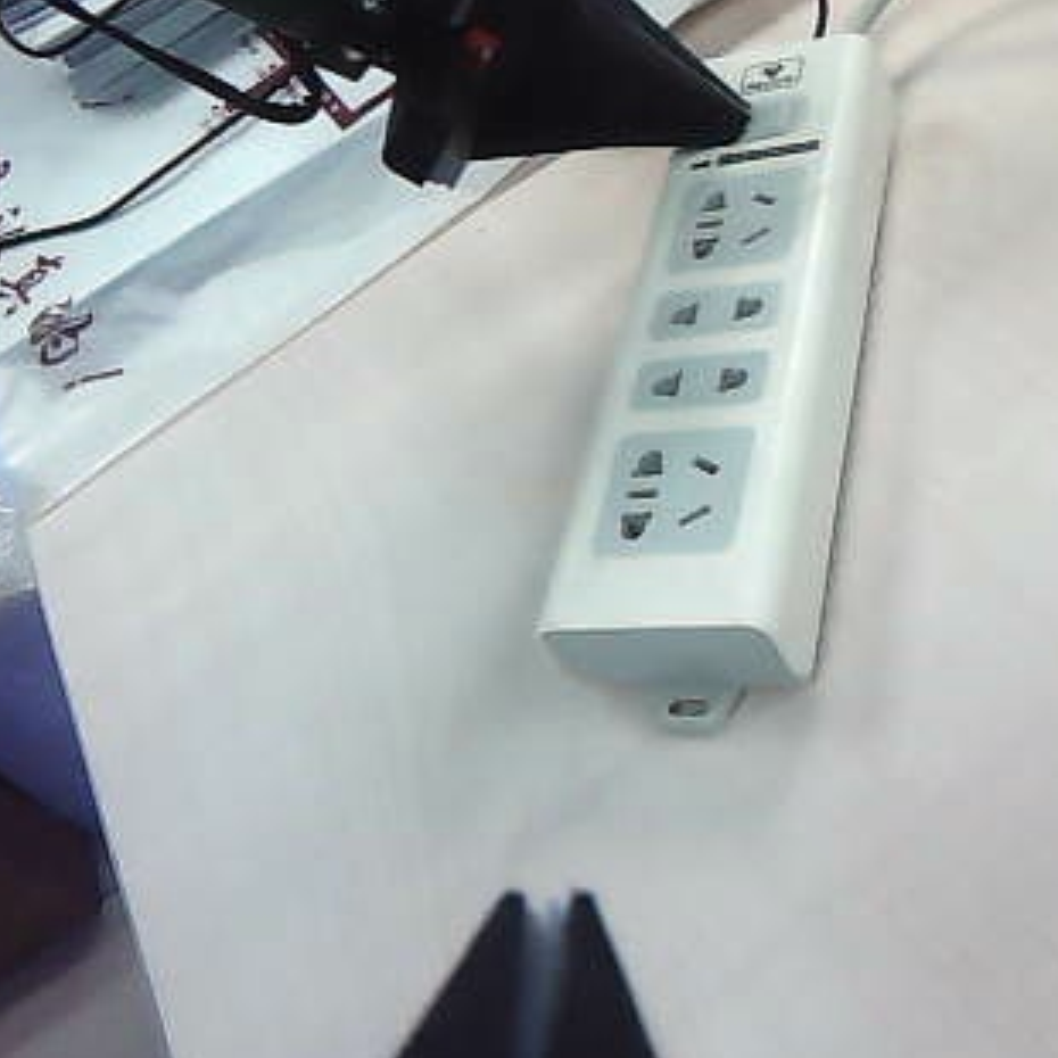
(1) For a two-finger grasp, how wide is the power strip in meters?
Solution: ~0.060m
